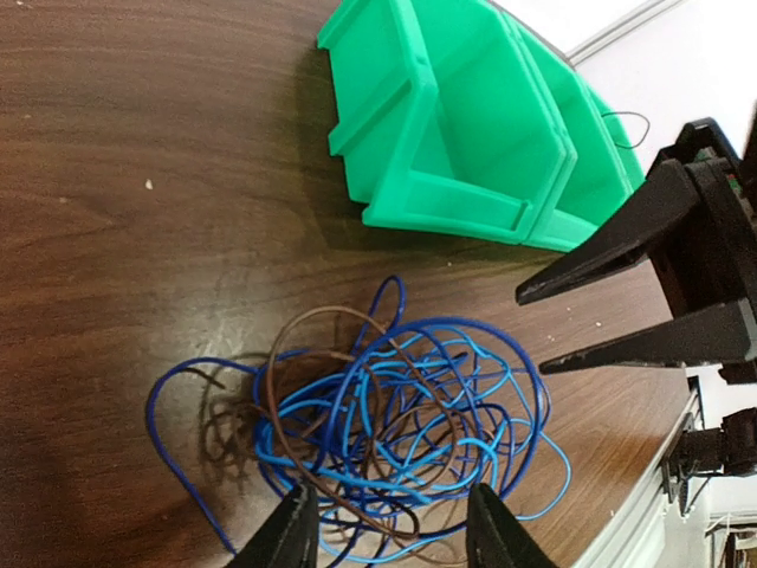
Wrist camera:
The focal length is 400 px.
Question: State whether the green plastic end bin at pixel (451, 135) appears left or right of the gripper.
Answer: right

